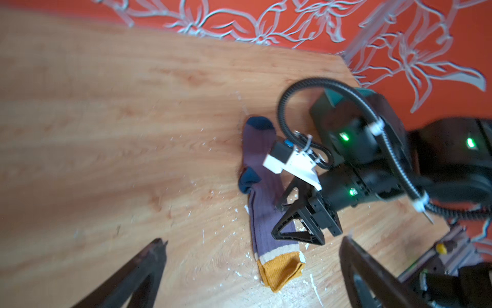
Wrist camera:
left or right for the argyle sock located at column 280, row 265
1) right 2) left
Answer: 1
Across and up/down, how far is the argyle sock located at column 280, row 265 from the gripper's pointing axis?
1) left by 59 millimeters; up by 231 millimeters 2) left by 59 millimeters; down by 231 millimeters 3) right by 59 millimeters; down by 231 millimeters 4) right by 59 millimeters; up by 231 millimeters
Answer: 3
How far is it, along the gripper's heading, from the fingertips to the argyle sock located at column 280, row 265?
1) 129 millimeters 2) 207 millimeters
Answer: 1
